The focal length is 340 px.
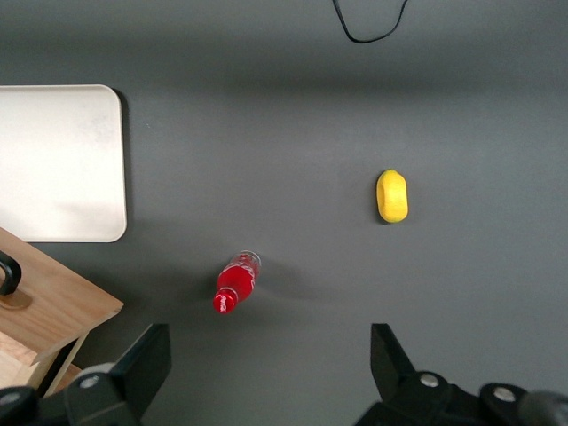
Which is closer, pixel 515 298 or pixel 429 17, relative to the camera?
pixel 429 17

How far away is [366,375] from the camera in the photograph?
622 millimetres

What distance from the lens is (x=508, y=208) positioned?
0.586 meters

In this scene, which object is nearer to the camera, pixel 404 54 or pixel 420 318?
pixel 404 54

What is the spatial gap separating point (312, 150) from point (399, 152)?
14.8 centimetres

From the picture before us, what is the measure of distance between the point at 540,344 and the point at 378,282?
1.038 ft

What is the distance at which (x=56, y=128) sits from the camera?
590 mm

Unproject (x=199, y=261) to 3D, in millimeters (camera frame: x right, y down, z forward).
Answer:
(-158, 86, 609)

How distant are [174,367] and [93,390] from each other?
609 millimetres

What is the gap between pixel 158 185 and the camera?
59.7 cm

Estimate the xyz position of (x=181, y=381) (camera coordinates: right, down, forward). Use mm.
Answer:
(-199, 313, 633)

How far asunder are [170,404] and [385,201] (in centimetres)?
54.2

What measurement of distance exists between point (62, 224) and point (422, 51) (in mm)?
691

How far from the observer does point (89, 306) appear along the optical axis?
15.98 inches

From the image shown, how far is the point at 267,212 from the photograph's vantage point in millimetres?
597

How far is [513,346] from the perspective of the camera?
0.611 meters

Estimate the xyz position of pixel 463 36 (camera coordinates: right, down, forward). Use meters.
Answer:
(0.290, -0.292, 0.560)

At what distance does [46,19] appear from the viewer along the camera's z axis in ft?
1.877

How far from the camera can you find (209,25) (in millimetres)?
568

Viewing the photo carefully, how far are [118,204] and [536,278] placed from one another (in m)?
0.749
